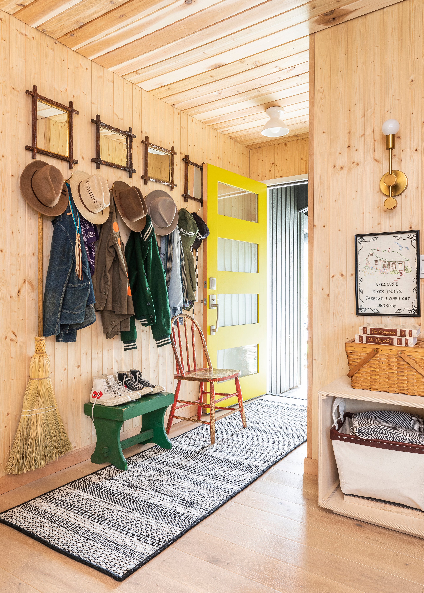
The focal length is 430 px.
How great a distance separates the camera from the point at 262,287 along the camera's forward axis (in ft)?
14.4

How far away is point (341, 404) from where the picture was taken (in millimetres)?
2346

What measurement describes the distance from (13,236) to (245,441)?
2055mm

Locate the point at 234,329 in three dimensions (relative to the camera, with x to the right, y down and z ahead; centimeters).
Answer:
(21, 31, 401)

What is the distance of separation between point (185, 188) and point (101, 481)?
2.36 meters

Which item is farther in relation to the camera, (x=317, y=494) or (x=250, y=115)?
(x=250, y=115)

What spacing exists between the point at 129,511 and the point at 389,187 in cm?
212

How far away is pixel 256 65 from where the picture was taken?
9.50 feet

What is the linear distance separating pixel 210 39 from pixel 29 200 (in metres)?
1.46

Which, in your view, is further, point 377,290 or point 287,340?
point 287,340

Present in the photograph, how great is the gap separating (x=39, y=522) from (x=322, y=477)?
1348 millimetres

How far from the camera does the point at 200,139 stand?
12.7 feet

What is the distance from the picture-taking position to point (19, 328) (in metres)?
2.39

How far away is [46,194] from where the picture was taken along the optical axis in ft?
7.72

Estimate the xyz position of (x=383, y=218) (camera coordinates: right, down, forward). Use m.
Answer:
(0.92, -0.42, 2.29)

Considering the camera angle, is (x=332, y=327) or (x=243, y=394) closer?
(x=332, y=327)

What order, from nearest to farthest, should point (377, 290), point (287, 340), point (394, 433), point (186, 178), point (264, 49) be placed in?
point (394, 433) < point (377, 290) < point (264, 49) < point (186, 178) < point (287, 340)

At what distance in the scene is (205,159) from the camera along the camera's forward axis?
155 inches

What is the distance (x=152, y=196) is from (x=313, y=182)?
49.1 inches

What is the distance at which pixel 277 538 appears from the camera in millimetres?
1836

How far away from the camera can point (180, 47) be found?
267cm

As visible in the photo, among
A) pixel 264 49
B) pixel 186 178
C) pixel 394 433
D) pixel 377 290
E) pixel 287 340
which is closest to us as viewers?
pixel 394 433

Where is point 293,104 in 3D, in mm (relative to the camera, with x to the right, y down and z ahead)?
(672, -1581, 3506)
